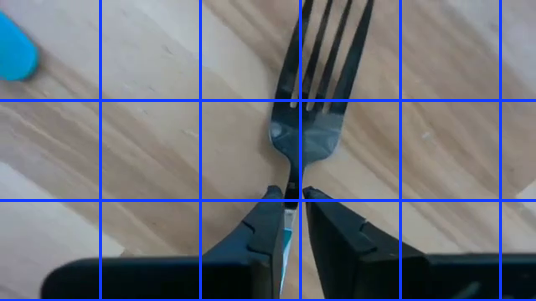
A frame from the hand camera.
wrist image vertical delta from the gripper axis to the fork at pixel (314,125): up: 0.028 metres
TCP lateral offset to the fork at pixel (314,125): right: 0.006 metres
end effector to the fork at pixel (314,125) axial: 0.005 metres
